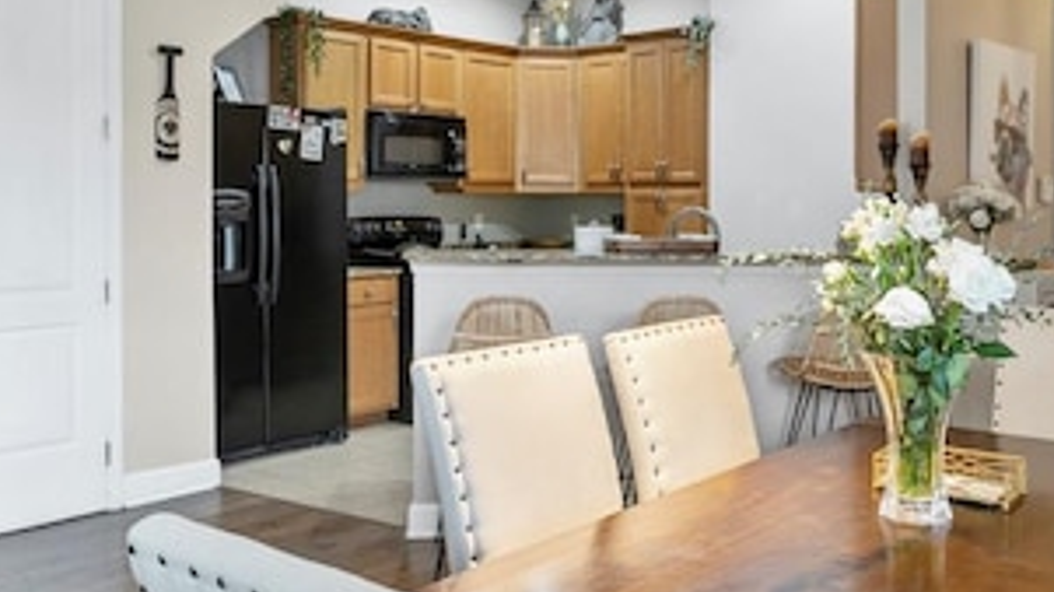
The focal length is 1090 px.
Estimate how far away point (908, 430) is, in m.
1.72
